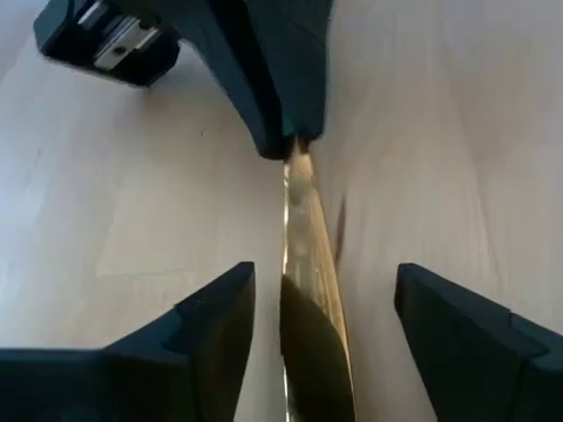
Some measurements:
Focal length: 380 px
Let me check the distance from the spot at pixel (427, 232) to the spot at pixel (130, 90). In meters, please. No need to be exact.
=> 0.16 m
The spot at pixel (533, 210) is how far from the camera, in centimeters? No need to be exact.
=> 10 cm
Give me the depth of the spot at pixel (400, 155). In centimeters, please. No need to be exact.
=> 12 cm
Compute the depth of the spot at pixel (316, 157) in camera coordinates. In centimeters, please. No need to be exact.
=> 13 cm
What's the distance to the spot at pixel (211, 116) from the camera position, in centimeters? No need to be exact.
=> 16 cm
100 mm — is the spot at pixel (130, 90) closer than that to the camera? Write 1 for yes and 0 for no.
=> 0
